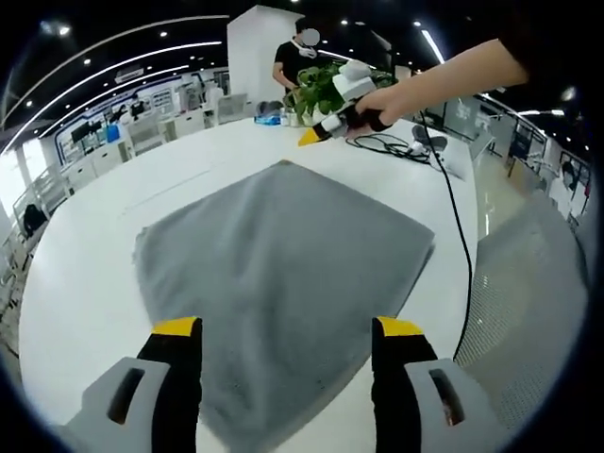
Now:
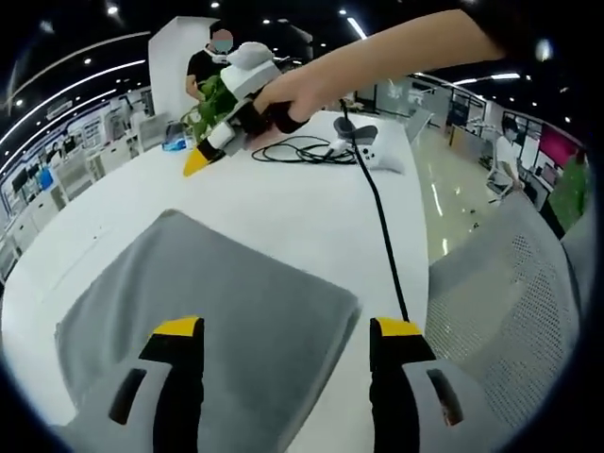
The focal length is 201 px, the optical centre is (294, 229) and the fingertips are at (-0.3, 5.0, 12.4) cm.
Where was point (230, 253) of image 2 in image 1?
[343, 194]
